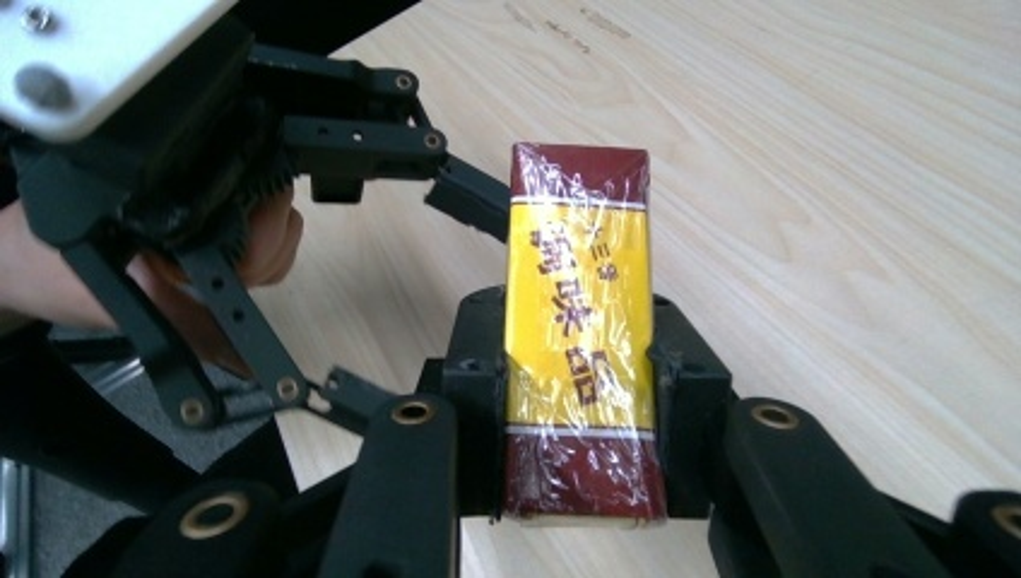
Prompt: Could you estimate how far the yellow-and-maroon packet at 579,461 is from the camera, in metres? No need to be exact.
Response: 0.08 metres.

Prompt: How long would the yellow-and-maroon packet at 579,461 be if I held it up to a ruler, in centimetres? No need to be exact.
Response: 6 centimetres.

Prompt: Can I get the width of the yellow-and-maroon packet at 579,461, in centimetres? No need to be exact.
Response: 2 centimetres.

